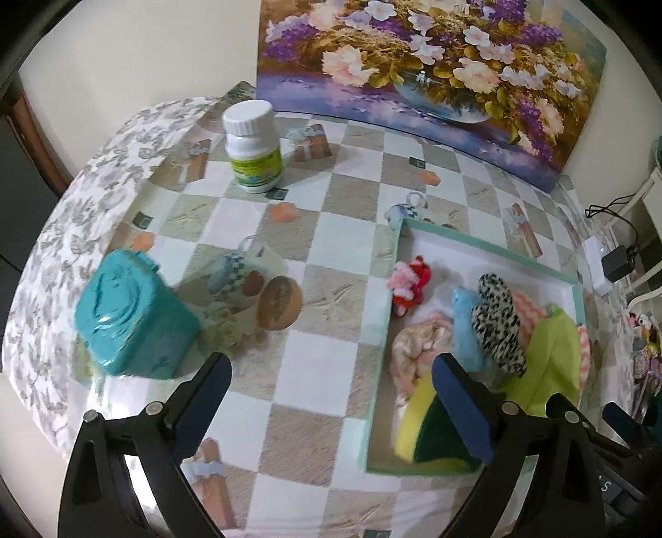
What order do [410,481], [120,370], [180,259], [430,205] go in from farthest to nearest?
1. [430,205]
2. [180,259]
3. [410,481]
4. [120,370]

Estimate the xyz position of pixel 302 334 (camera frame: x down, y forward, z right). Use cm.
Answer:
(4.3, 21.5, -2.4)

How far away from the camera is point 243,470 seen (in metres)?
0.161

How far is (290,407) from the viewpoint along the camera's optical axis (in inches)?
7.46

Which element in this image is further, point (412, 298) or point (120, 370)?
point (412, 298)

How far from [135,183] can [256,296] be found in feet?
0.940

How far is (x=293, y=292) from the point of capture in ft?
0.755

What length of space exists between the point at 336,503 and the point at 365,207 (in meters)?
0.297

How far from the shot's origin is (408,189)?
0.292 m

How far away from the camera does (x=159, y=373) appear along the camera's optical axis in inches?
6.45

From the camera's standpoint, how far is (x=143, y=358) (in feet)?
0.440

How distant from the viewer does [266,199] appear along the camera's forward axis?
0.895 ft

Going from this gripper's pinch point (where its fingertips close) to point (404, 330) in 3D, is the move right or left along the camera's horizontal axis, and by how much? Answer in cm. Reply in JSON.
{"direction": "right", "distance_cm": 6.1}

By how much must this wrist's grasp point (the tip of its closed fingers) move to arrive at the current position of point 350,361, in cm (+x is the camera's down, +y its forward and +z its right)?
(3.0, 7.8, 1.8)

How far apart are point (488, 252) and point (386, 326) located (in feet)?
0.527

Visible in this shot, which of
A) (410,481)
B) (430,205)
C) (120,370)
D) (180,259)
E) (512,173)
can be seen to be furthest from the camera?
(512,173)

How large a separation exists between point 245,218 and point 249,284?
0.080 meters

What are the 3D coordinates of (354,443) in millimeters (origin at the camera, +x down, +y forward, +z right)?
(131, 180, 21)

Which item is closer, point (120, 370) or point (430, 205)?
point (120, 370)

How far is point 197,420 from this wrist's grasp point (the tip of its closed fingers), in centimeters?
7.6

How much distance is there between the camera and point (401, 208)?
0.279 m

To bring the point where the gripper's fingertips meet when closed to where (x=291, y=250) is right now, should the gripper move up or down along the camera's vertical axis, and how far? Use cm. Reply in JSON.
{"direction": "up", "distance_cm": 6.8}

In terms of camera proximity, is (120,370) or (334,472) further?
(334,472)

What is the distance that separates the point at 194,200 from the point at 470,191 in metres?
0.366

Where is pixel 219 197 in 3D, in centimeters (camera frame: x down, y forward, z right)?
(-10.4, 27.1, -13.2)

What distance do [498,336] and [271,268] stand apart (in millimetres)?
210

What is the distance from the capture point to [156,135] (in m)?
0.333
